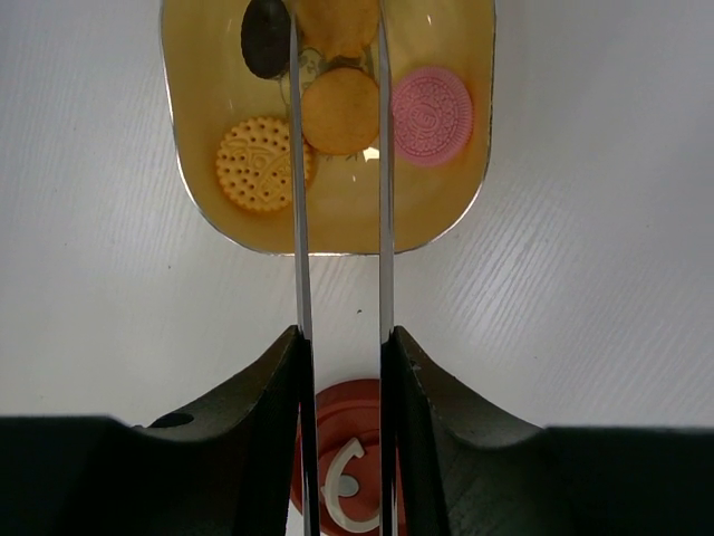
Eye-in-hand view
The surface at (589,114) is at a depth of 21cm.
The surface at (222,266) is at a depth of 26cm.
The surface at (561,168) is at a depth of 22cm.
